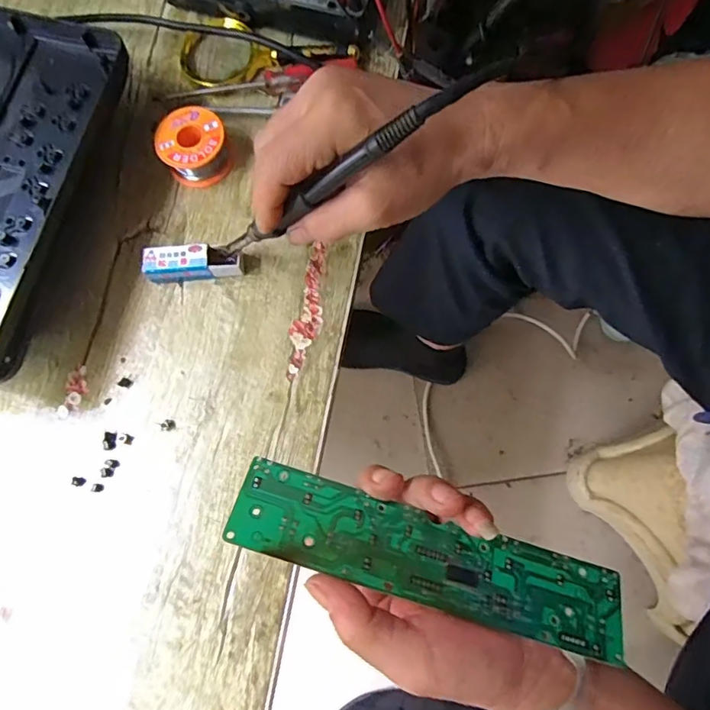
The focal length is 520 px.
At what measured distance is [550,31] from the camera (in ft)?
2.485

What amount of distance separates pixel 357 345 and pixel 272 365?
440 mm

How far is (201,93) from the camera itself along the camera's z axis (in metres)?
0.435

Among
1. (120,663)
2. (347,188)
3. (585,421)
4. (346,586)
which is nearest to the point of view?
(346,586)

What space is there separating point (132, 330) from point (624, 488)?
627mm

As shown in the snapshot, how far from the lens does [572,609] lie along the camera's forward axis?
0.267m

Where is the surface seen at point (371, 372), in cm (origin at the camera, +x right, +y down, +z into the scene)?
(2.7, 2.8, 85.3)

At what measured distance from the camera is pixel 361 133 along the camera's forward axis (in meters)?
0.261

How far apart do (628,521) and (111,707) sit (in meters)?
0.629

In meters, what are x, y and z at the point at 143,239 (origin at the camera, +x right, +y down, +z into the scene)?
(-0.170, -0.093, 0.414)

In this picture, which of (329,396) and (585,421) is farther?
(585,421)

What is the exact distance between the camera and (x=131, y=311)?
400mm

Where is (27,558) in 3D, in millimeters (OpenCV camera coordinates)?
(-230, 143, 363)

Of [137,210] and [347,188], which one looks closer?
[347,188]

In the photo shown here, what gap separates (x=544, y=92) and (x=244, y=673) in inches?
15.61

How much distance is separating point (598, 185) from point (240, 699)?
0.396 meters

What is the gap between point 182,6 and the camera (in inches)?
17.98

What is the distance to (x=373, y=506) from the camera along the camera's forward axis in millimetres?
279

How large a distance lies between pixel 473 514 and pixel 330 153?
19.8 cm

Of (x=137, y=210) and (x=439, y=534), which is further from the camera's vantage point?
(x=137, y=210)

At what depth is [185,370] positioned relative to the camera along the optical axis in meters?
0.384

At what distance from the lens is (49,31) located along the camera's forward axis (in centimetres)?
39.8

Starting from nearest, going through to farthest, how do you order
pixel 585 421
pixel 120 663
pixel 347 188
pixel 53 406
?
pixel 347 188
pixel 120 663
pixel 53 406
pixel 585 421
